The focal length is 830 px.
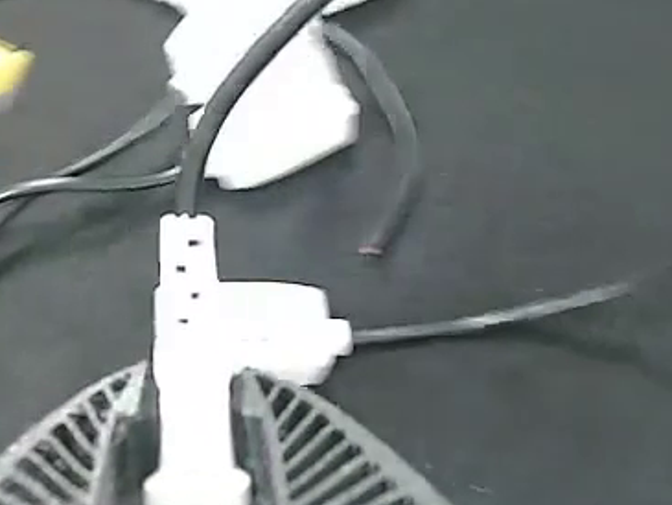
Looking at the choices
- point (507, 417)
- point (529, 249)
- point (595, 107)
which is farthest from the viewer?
point (595, 107)

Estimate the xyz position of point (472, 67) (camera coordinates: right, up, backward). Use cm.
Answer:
(5.0, 6.9, -31.9)

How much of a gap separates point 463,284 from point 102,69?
6.18 inches

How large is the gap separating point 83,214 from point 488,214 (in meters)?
0.139

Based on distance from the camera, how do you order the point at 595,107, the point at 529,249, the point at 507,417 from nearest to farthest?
the point at 507,417 → the point at 529,249 → the point at 595,107

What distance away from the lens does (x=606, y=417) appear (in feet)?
0.850

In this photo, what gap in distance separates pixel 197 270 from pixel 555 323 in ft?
0.518

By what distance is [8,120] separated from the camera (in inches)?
11.80

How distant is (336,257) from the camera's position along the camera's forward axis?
0.918 ft

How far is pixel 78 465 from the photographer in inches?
3.80

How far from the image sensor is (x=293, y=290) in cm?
27.2

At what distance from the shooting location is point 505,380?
0.263 m

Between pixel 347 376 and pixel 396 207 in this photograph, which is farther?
pixel 396 207

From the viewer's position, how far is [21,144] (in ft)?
0.967

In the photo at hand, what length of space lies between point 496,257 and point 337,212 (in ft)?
0.177

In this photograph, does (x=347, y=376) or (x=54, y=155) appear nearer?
(x=347, y=376)

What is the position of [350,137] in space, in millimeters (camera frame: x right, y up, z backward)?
(5, 41, -302)

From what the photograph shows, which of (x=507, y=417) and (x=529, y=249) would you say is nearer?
(x=507, y=417)

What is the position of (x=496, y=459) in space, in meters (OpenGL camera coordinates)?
(0.046, -0.060, -0.251)

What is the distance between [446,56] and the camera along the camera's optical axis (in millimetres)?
322

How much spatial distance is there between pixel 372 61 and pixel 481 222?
77mm

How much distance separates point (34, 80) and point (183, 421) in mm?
229

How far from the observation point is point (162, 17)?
0.325 meters
